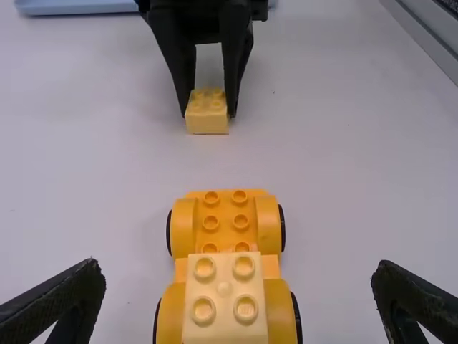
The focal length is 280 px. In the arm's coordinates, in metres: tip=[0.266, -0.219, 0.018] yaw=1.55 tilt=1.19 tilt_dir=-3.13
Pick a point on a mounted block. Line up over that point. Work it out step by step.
Mounted block: pixel (225, 304)
Going straight down, the gripper lands at: (241, 296)
Gap right in the image ≈ -0.006 m
Gap up in the image ≈ -0.003 m
Image right, in the arm's axes = (cos(yaw), sin(yaw)) = (cos(1.55), sin(1.55)) = (0.021, 1.000)
Image up, in the arm's axes = (-sin(yaw), cos(yaw)) = (-1.000, 0.021)
Move = gap right × image right + gap up × image up = -0.006 × (0.021, 1.000) + (-0.003) × (-1.000, 0.021) = (0.003, -0.006) m
Target = tip + move = (0.266, -0.219) + (0.003, -0.006) = (0.269, -0.225) m
Distance to move = √(0.003² + (-0.006)²) = 0.007 m
Lined up before the move (within 0.02 m)? 0.007 < 0.02, so yes
